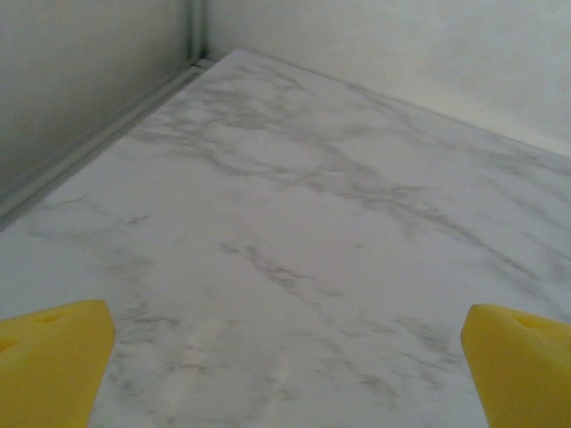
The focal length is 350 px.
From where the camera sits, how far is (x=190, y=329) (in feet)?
0.727

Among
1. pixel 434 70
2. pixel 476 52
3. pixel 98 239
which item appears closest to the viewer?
pixel 98 239

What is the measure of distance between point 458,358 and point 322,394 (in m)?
0.102

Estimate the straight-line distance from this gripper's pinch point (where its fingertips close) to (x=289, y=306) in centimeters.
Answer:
15.3

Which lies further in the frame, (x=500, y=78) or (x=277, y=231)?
(x=500, y=78)

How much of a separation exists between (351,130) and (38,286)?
0.333m

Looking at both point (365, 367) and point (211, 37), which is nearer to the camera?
point (365, 367)

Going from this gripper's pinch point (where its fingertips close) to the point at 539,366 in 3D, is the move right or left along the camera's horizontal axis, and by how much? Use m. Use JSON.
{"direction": "right", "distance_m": 0.049}

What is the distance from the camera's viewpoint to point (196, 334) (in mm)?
220

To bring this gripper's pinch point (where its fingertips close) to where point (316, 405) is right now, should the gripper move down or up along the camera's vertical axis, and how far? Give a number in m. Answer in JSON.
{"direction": "down", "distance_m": 0.084}

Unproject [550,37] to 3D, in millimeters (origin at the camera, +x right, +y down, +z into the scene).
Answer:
(288, -190, 374)

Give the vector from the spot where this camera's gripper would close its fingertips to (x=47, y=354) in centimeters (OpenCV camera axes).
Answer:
(-5.0, -0.1, -2.4)

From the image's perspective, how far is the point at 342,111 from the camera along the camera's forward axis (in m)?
0.435

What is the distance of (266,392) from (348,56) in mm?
421

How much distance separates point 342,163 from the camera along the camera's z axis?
364mm

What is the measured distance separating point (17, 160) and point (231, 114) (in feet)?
0.674

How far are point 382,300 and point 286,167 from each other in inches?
6.13

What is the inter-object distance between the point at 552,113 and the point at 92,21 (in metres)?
0.527

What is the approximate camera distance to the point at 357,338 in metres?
0.236

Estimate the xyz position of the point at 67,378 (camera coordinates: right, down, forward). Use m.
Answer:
(-0.048, 0.037, 0.077)

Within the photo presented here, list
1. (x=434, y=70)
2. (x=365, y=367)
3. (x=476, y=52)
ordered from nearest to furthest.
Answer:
(x=365, y=367) → (x=476, y=52) → (x=434, y=70)

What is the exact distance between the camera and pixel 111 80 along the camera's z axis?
38.4 centimetres

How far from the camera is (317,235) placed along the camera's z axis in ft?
0.957

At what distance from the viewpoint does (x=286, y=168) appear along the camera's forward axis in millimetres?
343

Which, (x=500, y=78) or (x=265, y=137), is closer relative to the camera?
(x=265, y=137)

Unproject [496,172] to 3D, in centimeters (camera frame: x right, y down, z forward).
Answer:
(24.5, -4.6, 40.0)

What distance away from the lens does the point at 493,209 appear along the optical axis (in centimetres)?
35.5
